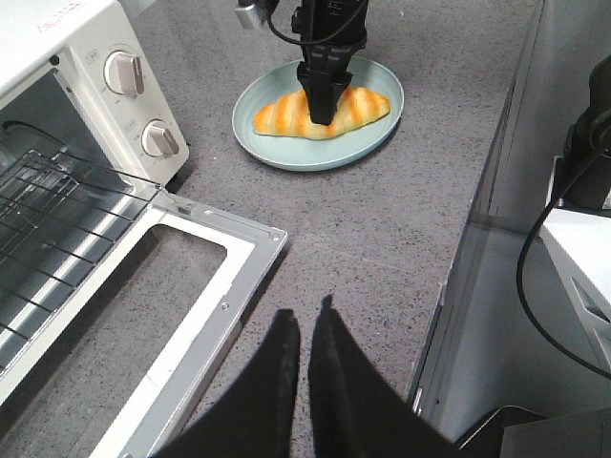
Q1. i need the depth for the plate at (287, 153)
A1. 20.7 inches

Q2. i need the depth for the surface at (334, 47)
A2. 17.9 inches

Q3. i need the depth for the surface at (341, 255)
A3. 17.0 inches

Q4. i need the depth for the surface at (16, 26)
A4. 14.7 inches

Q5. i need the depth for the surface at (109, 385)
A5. 15.1 inches

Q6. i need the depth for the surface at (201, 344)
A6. 14.2 inches

